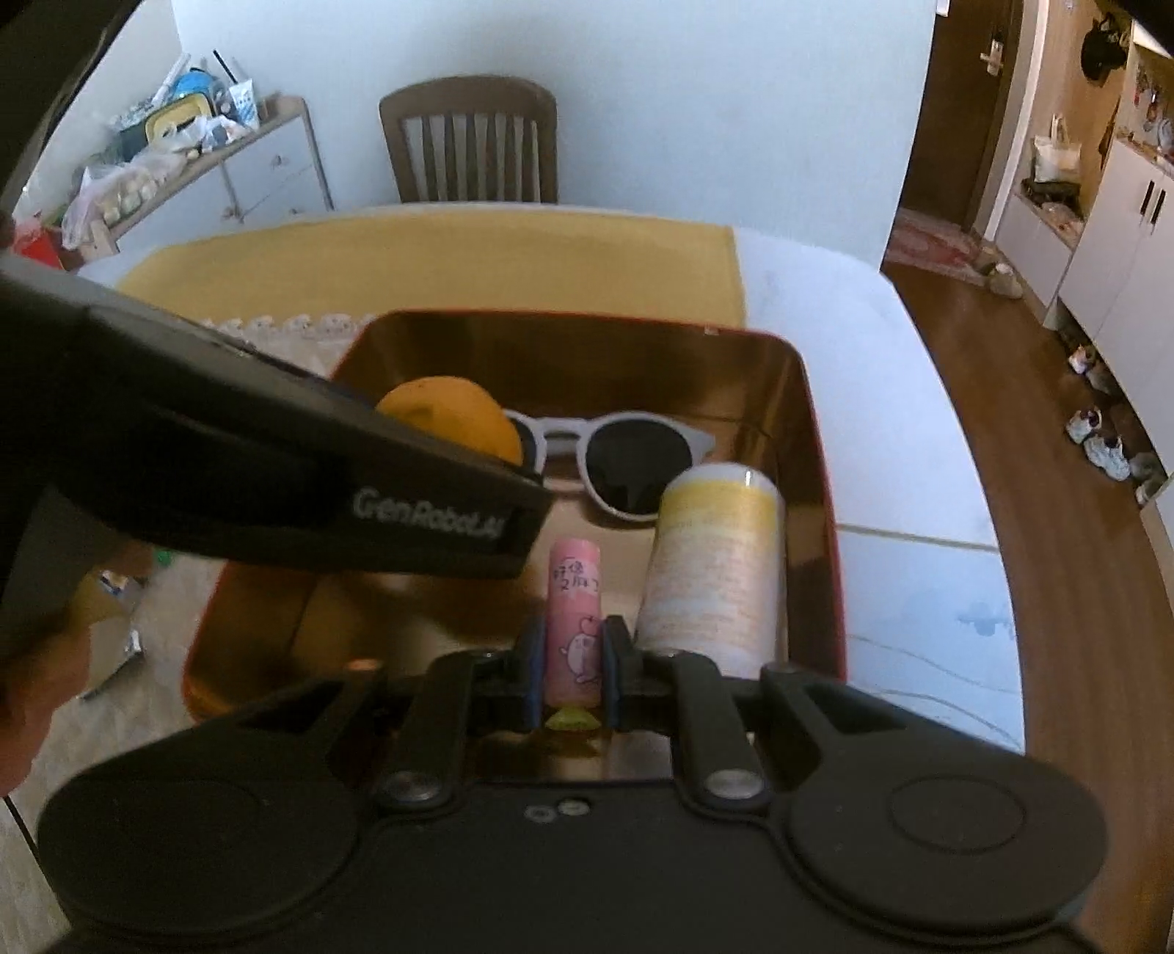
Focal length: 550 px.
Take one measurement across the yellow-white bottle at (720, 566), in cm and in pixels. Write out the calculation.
Physical span ≈ 4.3 cm
Opposite edges: (651, 552), (785, 580)
Span in pixels = √((785 - 651)² + (580 - 552)²) = 137 px
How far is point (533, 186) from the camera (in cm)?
87.5
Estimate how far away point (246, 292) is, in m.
0.37
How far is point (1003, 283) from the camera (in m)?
1.69
